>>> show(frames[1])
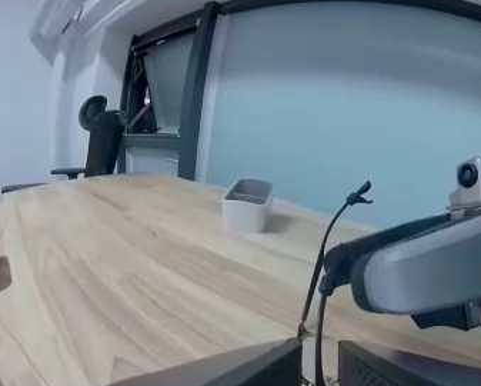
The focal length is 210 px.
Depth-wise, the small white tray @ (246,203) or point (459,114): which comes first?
the small white tray @ (246,203)
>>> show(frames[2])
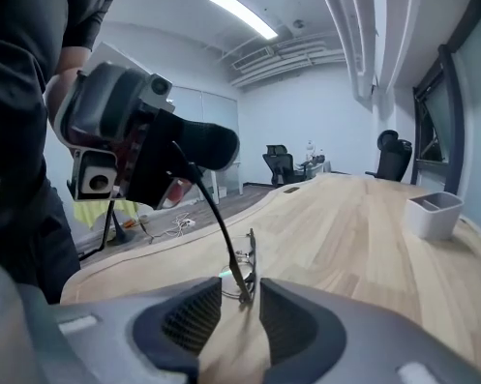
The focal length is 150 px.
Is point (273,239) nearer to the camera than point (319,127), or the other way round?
point (273,239)
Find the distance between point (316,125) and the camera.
2807 millimeters
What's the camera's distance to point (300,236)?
252 millimeters
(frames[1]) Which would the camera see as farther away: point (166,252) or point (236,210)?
point (236,210)
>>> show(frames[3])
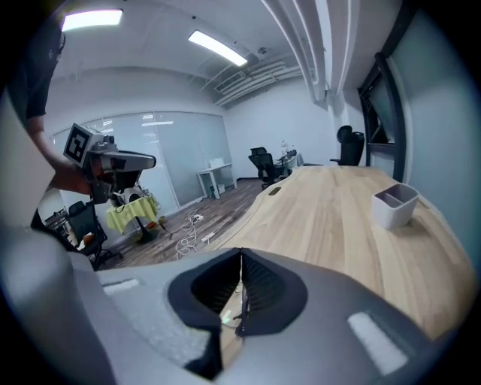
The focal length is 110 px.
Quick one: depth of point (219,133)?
3544 millimeters
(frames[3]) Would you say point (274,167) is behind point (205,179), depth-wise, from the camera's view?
no
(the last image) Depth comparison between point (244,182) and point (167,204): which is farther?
point (244,182)
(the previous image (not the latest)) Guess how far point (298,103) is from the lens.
2919 millimeters
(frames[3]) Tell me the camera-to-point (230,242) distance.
279 millimeters
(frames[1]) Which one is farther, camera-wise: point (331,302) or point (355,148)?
point (355,148)
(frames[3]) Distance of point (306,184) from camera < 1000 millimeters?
yes
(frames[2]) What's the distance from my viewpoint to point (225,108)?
3521 millimeters
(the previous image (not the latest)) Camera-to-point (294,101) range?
2956 millimeters
